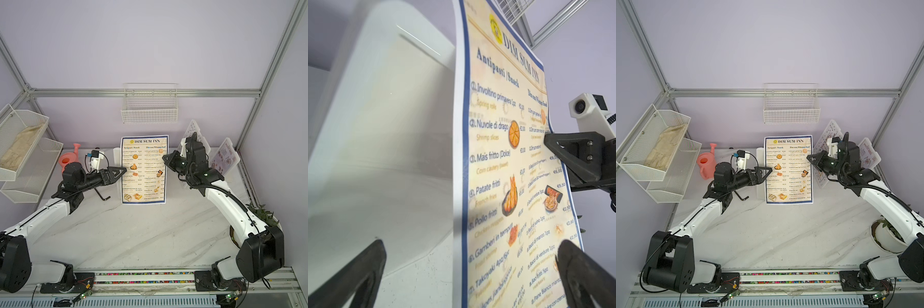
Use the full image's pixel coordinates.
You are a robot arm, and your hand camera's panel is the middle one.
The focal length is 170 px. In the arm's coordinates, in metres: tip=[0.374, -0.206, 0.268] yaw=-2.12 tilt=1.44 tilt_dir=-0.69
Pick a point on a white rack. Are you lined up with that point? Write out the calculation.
White rack: pixel (365, 133)
Where the gripper would land if lowered straight down: (475, 249)
Error right in the image ≈ -0.075 m
Error up in the image ≈ 0.027 m
Image right, in the arm's axes = (cos(yaw), sin(yaw)) = (cos(-2.12), sin(-2.12)) = (-0.522, -0.853)
Image up, in the arm's axes = (-sin(yaw), cos(yaw)) = (0.853, -0.522)
Move = error right × image right + error up × image up = -0.075 × (-0.522, -0.853) + 0.027 × (0.853, -0.522) = (0.062, 0.050) m
New position = tip + move = (0.374, -0.206) + (0.062, 0.050) = (0.436, -0.156) m
Length of the move = √(0.062² + 0.050²) = 0.080 m
Lined up (within 0.02 m)? 0.080 ≥ 0.02, so no
